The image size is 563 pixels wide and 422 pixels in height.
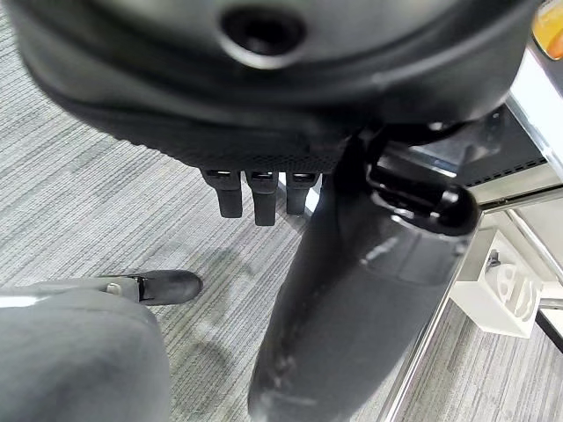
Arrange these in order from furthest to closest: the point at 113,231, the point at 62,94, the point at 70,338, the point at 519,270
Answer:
the point at 519,270
the point at 113,231
the point at 70,338
the point at 62,94

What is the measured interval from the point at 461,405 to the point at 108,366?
1038mm

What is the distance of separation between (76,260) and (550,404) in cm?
160.1

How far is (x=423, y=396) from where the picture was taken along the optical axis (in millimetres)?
761

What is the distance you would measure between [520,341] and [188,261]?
119.2cm

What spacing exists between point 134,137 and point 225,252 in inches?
22.51

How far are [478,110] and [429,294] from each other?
4.0 centimetres

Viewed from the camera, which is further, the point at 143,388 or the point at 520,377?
the point at 520,377

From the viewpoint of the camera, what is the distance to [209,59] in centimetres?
4.7

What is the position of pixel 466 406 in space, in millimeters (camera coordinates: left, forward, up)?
(-538, 821, -571)

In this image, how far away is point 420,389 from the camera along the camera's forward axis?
0.761 metres

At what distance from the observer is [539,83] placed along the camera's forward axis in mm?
239

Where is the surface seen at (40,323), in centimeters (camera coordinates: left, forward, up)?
(11.8, 12.5, -4.8)

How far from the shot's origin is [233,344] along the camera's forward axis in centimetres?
58.9

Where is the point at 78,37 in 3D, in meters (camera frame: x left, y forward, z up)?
(0.034, 0.043, 0.030)

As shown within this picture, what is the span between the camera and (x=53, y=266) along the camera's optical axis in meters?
0.495

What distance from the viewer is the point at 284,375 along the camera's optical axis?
0.248 ft

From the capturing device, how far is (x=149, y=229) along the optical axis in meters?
0.564

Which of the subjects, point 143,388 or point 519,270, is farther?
point 519,270

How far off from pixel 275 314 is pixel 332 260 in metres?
0.032

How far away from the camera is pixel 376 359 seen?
0.067 m

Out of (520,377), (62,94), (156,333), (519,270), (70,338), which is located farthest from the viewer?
(520,377)

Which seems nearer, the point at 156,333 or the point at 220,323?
the point at 156,333
